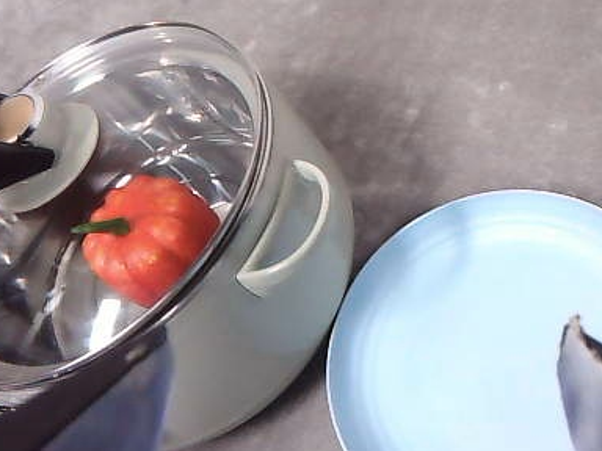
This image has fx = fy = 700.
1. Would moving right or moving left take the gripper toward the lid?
left
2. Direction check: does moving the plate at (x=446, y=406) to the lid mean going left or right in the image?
left
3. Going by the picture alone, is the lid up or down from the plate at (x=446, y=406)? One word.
up
